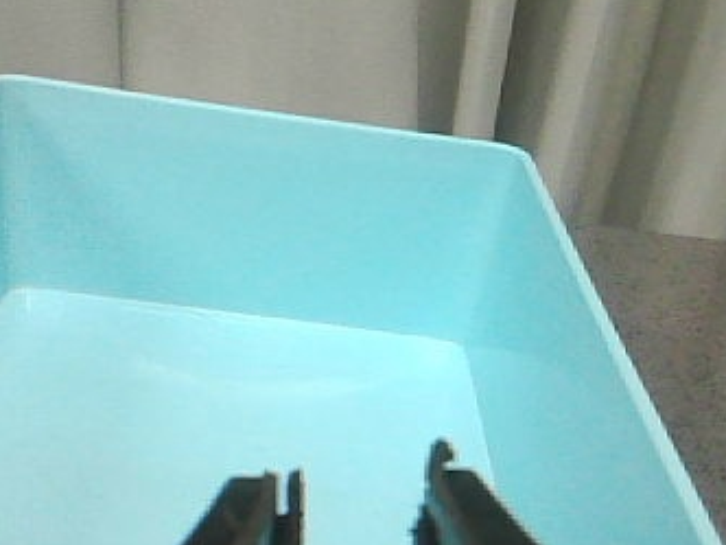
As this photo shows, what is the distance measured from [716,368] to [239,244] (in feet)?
0.82

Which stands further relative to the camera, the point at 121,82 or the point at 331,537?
the point at 121,82

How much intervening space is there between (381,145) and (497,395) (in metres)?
0.12

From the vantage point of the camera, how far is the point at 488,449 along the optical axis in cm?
43.2

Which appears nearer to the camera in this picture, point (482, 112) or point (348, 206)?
point (348, 206)

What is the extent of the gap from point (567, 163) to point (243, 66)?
0.22 metres

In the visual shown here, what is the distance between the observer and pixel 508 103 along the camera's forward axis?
2.325 ft

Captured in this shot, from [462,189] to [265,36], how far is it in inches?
8.59

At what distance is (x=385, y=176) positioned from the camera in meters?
0.49

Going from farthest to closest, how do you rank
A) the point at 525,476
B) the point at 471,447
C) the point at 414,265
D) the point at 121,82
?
the point at 121,82 → the point at 414,265 → the point at 471,447 → the point at 525,476

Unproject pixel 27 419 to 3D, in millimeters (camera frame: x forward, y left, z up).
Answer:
(414, 130, -57)

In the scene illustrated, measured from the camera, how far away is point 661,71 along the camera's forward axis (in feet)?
2.33

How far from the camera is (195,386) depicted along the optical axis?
0.45 m

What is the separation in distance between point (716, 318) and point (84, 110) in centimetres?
35.8

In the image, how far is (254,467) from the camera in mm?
409

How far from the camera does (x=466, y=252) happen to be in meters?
0.50

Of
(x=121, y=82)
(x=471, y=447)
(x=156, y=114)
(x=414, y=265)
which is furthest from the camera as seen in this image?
(x=121, y=82)

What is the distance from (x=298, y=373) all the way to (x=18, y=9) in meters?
0.30

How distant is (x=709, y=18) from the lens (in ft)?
2.24

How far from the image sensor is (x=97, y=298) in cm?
50.8

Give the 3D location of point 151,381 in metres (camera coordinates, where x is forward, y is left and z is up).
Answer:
(0.452, 0.089, -0.046)

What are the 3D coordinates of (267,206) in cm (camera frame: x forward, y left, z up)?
(49.1, 4.4, 3.0)
